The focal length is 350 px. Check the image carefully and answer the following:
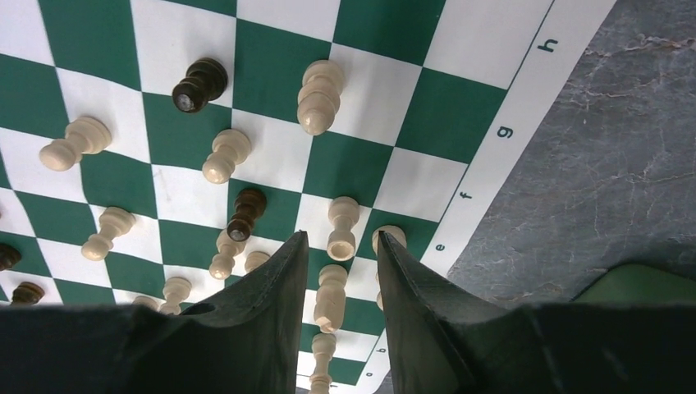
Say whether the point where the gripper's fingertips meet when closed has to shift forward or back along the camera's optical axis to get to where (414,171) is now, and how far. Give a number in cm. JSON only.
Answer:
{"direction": "forward", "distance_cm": 2.0}

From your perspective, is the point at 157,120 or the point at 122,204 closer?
the point at 157,120

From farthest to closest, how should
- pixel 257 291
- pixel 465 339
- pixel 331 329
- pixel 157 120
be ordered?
pixel 331 329
pixel 157 120
pixel 257 291
pixel 465 339

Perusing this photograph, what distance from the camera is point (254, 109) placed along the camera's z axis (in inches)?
6.05

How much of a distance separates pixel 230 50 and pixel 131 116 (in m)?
0.057

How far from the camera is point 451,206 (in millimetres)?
181

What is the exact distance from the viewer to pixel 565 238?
19.3 centimetres

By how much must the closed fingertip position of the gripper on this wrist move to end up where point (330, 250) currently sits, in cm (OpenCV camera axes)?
(-0.5, 0.6, 1.2)

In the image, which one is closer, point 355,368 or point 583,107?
point 583,107

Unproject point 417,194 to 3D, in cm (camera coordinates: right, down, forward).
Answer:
(3.5, -0.1, 17.8)

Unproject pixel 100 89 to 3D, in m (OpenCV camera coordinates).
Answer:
(-0.105, -0.047, 0.150)

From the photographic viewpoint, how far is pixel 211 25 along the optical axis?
13.4 centimetres

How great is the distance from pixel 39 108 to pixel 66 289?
0.137m

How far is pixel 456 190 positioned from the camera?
175 mm

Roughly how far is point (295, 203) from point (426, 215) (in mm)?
68

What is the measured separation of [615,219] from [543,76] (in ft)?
0.318

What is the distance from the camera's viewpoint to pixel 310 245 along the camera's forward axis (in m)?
0.201

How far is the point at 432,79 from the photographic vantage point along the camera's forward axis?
0.143 m

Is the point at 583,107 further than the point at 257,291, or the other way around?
the point at 583,107

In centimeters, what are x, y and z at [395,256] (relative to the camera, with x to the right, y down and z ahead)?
(1.5, 1.8, 11.1)

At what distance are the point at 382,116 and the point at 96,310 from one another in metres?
0.134

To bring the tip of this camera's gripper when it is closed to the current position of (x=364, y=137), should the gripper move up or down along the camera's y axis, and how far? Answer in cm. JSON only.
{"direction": "up", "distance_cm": 4.5}

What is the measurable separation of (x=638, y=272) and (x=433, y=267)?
111mm

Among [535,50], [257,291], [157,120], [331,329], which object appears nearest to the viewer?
[257,291]

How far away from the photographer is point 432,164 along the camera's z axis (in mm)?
167

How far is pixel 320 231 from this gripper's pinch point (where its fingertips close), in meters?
0.048

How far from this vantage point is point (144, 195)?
184 mm
